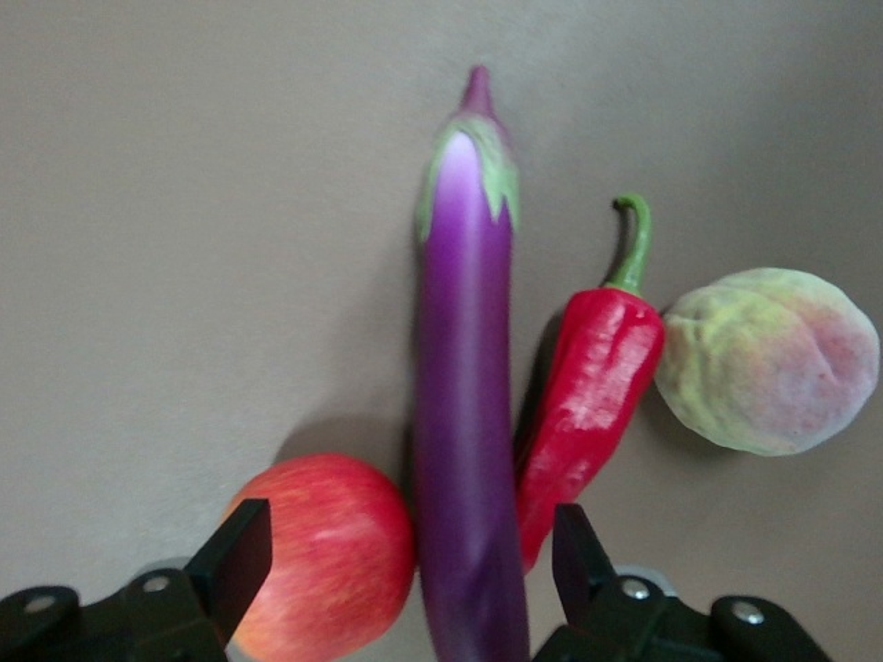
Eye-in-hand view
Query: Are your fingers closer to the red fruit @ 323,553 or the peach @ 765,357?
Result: red fruit
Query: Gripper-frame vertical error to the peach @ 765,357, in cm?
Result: up 5.3
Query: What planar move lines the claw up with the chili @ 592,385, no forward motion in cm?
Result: right 6.7, up 4.0
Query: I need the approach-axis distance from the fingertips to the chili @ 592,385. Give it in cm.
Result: 4.6
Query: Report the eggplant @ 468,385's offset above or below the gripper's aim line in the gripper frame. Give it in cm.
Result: up 4.1
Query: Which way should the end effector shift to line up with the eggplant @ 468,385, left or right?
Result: right
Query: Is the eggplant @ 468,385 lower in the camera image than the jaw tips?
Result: no
